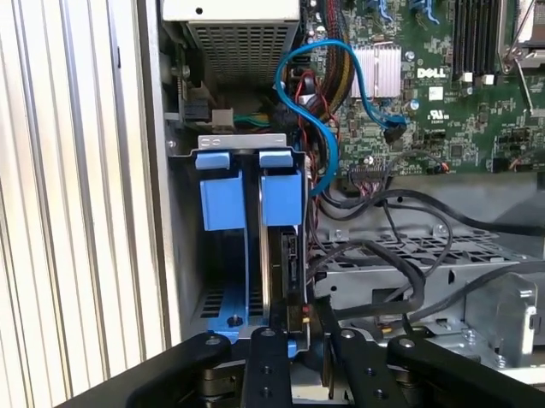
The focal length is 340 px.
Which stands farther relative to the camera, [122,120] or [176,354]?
[122,120]

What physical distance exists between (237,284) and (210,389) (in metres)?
0.183

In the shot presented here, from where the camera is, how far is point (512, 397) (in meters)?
0.074

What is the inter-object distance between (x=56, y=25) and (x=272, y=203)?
0.870 ft

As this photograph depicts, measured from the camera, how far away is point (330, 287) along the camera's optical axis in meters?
0.247

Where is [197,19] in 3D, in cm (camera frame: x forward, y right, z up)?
(15.2, -3.4, 8.3)

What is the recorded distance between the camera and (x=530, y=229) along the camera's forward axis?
0.260m

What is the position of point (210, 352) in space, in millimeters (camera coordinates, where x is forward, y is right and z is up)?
(97, -18, -43)

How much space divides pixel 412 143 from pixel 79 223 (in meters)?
0.319

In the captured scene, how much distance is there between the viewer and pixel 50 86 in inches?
11.54

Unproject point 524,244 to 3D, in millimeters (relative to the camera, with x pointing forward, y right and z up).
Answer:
(268, 201, -32)

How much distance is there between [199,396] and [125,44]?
0.299 meters

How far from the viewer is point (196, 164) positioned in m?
0.167

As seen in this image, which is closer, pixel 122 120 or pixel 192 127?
pixel 192 127

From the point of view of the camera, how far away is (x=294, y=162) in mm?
180

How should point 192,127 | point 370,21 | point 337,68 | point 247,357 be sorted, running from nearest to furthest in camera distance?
1. point 247,357
2. point 192,127
3. point 337,68
4. point 370,21

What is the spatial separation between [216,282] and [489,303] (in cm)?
20.4

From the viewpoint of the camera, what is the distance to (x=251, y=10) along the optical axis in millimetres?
153

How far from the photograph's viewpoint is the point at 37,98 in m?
0.293

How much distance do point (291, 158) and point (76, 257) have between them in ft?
0.826

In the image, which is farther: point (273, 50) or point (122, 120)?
point (122, 120)

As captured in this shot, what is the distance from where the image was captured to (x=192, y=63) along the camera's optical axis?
0.191 m

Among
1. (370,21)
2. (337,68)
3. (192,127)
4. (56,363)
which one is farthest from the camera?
(56,363)
